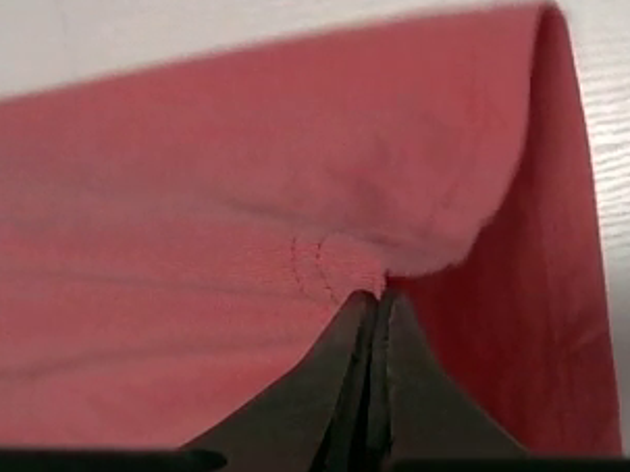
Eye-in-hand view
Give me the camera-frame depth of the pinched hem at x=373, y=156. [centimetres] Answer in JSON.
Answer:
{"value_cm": 28.9}
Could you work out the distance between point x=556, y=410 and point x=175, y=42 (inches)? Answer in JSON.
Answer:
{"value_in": 7.9}
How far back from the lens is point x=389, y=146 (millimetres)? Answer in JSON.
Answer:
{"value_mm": 288}
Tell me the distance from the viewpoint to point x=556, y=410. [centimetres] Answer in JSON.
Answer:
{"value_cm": 26.3}
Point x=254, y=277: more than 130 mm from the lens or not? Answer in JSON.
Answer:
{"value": true}
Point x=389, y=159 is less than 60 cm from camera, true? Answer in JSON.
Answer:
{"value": true}
